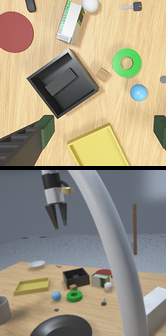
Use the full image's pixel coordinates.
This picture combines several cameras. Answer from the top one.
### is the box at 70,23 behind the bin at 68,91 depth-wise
nope

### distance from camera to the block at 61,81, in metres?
approximately 0.433 m

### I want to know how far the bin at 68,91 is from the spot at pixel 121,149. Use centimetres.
approximately 20.5 cm

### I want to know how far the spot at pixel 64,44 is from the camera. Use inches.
approximately 17.3 in

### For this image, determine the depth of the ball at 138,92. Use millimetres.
approximately 388 mm

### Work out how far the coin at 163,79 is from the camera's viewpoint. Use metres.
approximately 0.414 m

